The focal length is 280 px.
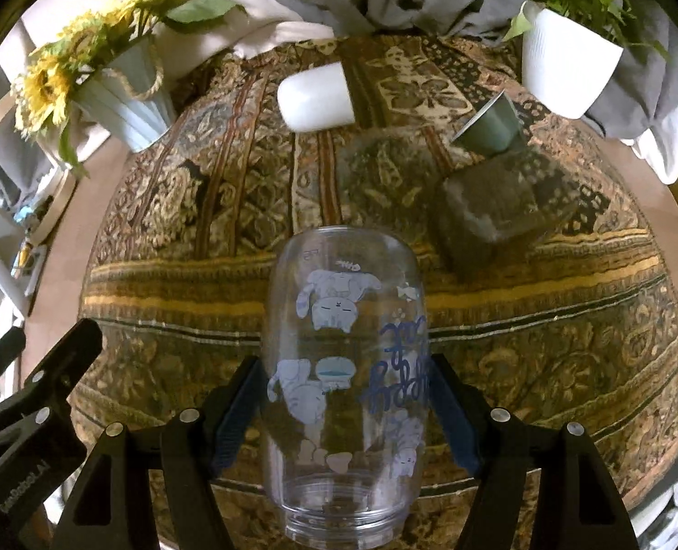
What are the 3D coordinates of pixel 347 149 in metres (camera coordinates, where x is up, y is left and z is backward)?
(0.117, -0.008, -0.245)

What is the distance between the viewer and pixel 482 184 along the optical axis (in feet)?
0.448

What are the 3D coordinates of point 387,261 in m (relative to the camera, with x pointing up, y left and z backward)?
(0.005, -0.018, -0.101)

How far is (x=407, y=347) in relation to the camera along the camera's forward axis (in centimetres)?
9.0

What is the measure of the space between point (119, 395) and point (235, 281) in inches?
6.12

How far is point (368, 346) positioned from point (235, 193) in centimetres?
21.3

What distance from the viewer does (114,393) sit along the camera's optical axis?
0.175 meters

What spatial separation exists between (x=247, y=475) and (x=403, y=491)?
120 mm

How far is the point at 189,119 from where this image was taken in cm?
33.3

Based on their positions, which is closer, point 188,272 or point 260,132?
point 188,272

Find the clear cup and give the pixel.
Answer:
[344, 383]

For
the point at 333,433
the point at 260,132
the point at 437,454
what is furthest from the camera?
the point at 260,132

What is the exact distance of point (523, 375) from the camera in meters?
0.145

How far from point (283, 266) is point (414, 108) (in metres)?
0.264

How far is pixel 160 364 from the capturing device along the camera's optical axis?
0.597ft

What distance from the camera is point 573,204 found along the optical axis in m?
0.126

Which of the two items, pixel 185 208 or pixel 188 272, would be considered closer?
pixel 188 272

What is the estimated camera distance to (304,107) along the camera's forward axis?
22.2 centimetres
